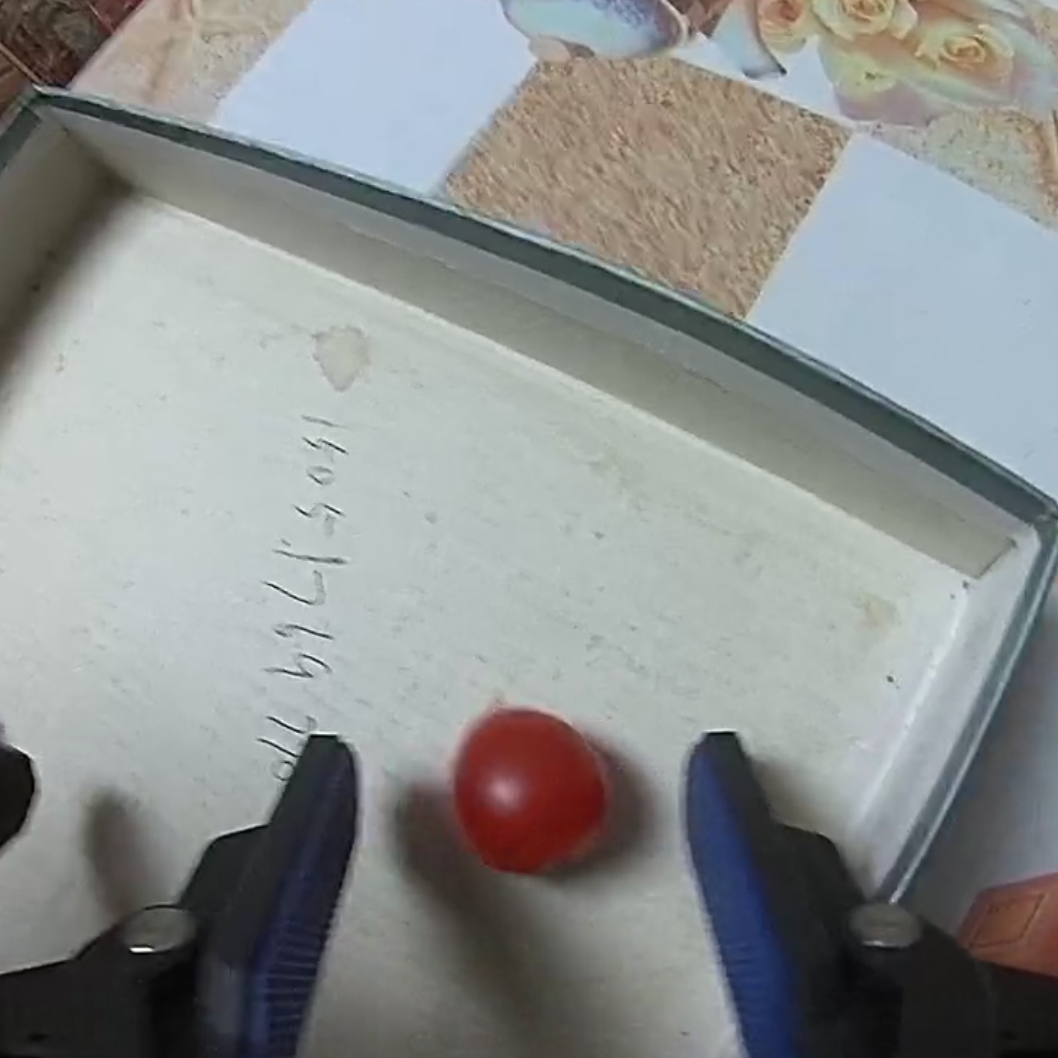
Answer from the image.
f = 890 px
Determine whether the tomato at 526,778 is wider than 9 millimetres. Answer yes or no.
Yes
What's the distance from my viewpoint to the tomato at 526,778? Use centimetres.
Estimated at 11.6 centimetres.
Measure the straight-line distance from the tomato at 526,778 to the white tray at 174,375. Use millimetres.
About 106 millimetres apart.
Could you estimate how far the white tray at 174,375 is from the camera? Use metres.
Estimated at 0.164 metres.
